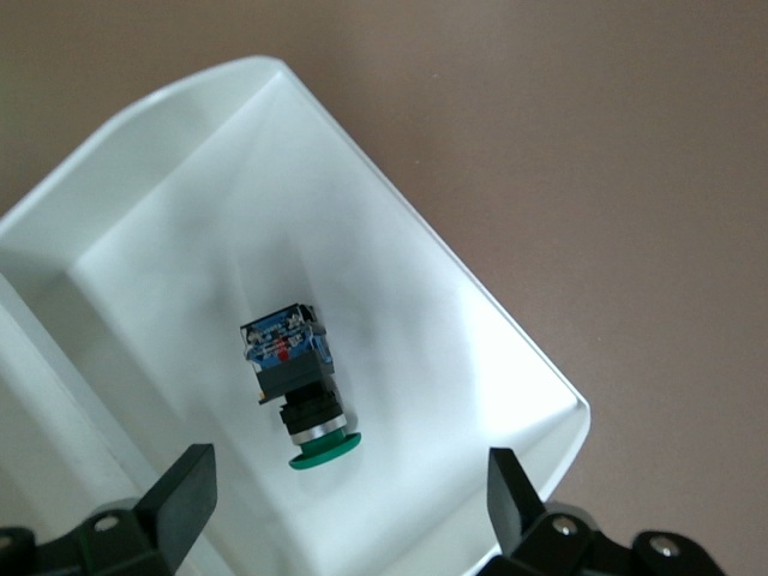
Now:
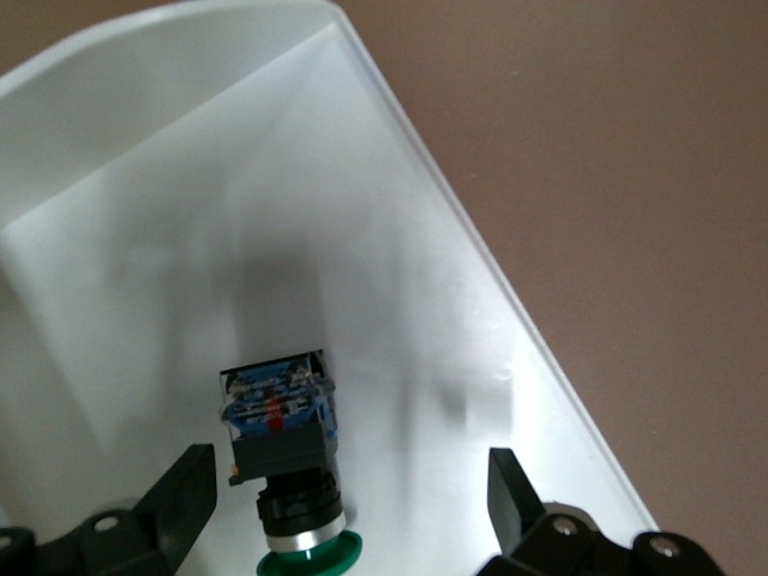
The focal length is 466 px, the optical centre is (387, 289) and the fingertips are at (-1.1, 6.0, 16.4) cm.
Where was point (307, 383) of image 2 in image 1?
[300, 324]
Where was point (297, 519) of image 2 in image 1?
[309, 417]
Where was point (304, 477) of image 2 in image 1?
[310, 389]
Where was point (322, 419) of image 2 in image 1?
[315, 348]
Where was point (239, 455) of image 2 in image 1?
[262, 381]
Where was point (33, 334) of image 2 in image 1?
[107, 331]
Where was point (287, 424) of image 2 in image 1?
[291, 354]
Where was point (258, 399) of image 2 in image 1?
[269, 340]
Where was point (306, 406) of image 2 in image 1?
[302, 339]
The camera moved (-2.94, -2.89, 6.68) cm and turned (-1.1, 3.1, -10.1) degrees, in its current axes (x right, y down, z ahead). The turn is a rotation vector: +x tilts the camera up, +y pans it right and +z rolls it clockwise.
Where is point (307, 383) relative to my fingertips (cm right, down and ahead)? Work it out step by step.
Same point in image 1: (300, 324)
Lens distortion: small
Corrected for the turn = (300, 324) rotated by (1.1, -3.1, 10.1) degrees = (270, 297)
Parallax in y = 297 - 383 = -86 px
Pixels from centre = 297 - 289 = 8 px
Depth = (focal length × move down - pixels from centre × move ahead) / parallax = (466 × (-2.89) - 8 × 6.68) / (-86) = (-1346.74 - 53.44) / (-86) = -1400.18 / (-86) = 16.3 cm
Right of the camera = (x - centre x) × depth / focal length = (307 - 387) × 16.3 / 466 = -2.8 cm
Down from the camera = (y - centre y) × depth / focal length = (383 - 289) × 16.3 / 466 = 3.3 cm
From the fingertips = (right, down, depth) - fingertips = (-2.8, 3.3, 16.3) - (-1.1, 6.0, 16.4) = (-1.7, -2.7, -0.1) cm
Between the fingers? no
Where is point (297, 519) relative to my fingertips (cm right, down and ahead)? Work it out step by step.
Same point in image 1: (309, 417)
Lens distortion: small
Corrected for the turn = (309, 417) rotated by (1.1, -3.1, 10.1) degrees = (263, 391)
Parallax in y = 391 - 519 = -128 px
Pixels from centre = 391 - 289 = 102 px
Depth = (focal length × move down - pixels from centre × move ahead) / parallax = (466 × (-2.89) - 102 × 6.68) / (-128) = (-1346.74 - 681.36) / (-128) = -2028.1 / (-128) = 15.8 cm
Right of the camera = (x - centre x) × depth / focal length = (297 - 387) × 15.8 / 466 = -3.1 cm
Down from the camera = (y - centre y) × depth / focal length = (519 - 289) × 15.8 / 466 = 7.8 cm
From the fingertips = (right, down, depth) - fingertips = (-3.1, 7.8, 15.8) - (-1.1, 6.0, 16.4) = (-2.0, 1.8, -0.6) cm
Between the fingers? no
